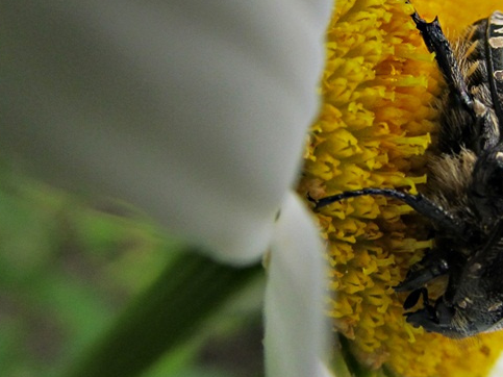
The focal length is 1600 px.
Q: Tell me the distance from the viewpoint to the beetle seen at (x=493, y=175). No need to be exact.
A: Close to 50mm.
